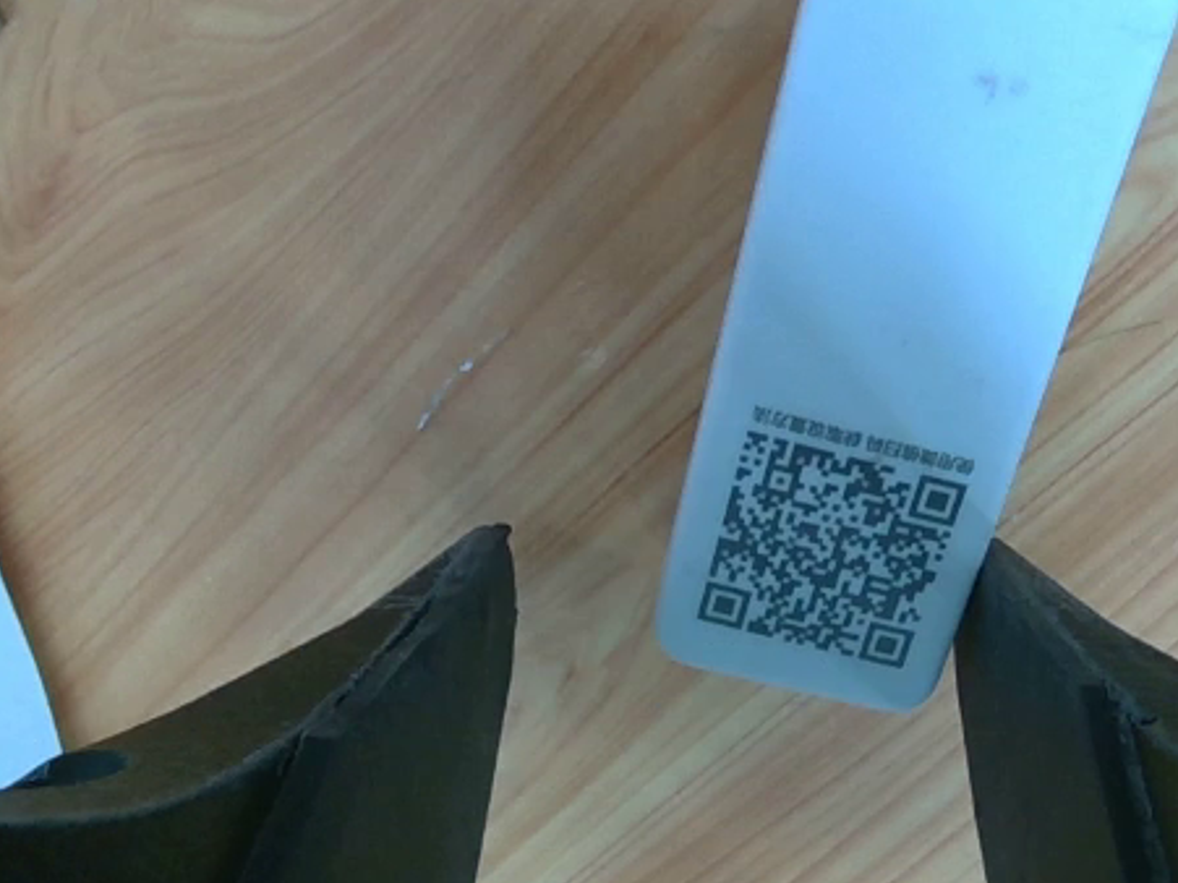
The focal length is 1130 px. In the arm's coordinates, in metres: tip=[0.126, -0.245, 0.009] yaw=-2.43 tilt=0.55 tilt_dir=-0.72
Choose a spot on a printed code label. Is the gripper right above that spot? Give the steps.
Printed code label: at (842, 515)
Spot straight below the gripper: (733, 552)
Gap right in the picture ≈ 0.014 m
Gap up in the picture ≈ 0.014 m
Picture right, in the arm's axes = (cos(yaw), sin(yaw)) = (cos(-2.43), sin(-2.43)) = (-0.757, -0.653)
Picture up, in the arm's axes = (-sin(yaw), cos(yaw)) = (0.653, -0.757)
Move = gap right × picture right + gap up × picture up = 0.014 × (-0.757, -0.653) + 0.014 × (0.653, -0.757) = (-0.001, -0.020) m
Target = tip + move = (0.126, -0.245) + (-0.001, -0.020) = (0.125, -0.265) m
Distance to move = √((-0.001)² + (-0.020)²) = 0.02002 m
Lined up (within 0.02 m)? 0.02002 ≥ 0.02, so no
